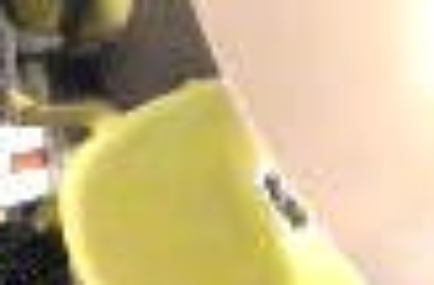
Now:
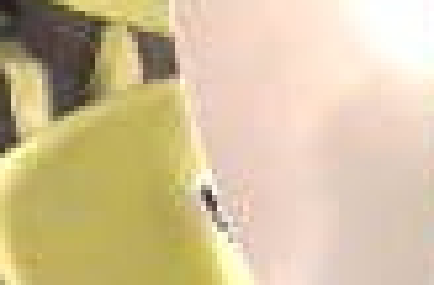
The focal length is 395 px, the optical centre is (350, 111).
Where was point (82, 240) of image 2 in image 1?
[154, 229]
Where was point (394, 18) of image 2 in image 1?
out of view
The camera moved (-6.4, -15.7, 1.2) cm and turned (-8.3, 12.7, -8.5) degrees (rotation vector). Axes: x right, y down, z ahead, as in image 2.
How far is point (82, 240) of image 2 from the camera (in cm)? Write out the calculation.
Same point in image 1: (154, 229)
Lens distortion: too large to triangulate
Estimated depth ≈ 57.1 cm
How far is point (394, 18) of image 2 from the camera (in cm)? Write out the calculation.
Same point in image 1: out of view, so can't triangulate
Estimated depth ≈ 14.0 cm
